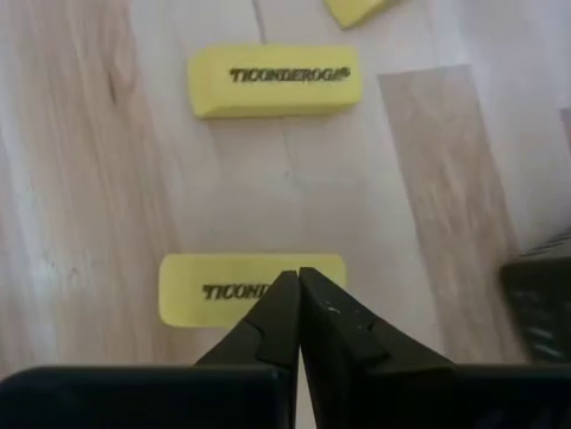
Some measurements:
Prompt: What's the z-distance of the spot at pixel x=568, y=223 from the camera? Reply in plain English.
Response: About 6.9 inches from the camera.

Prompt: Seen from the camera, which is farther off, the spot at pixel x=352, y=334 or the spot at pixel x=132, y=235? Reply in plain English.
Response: The spot at pixel x=132, y=235 lies farther out.

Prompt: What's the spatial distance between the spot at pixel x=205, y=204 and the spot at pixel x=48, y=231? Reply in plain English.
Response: That's roughly 1.9 inches.

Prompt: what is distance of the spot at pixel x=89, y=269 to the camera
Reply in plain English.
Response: It's roughly 4.5 inches from the lens.

